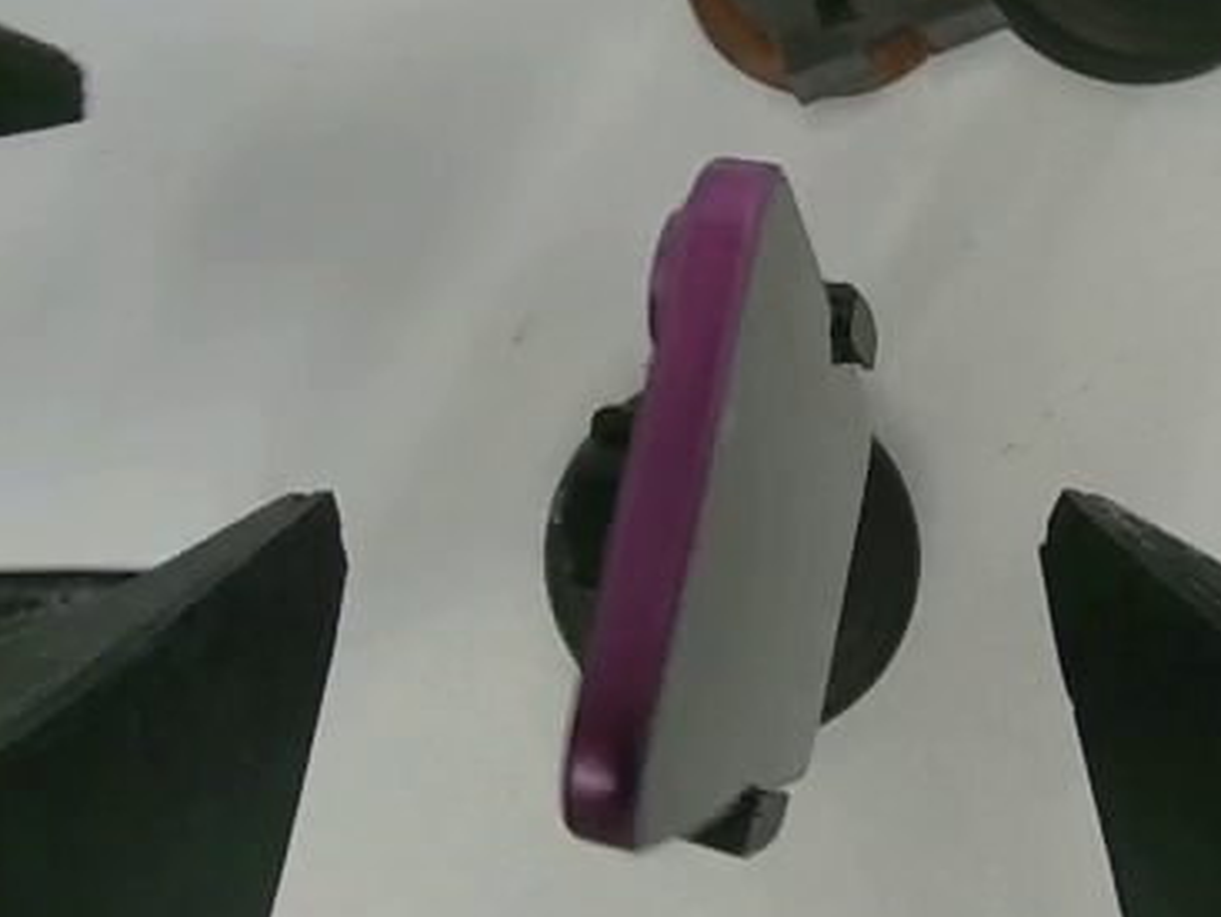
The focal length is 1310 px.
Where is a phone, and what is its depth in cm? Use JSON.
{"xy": [738, 515], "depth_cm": 14.2}
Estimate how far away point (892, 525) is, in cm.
39.1
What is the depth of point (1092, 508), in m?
0.141
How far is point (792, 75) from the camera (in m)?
0.393
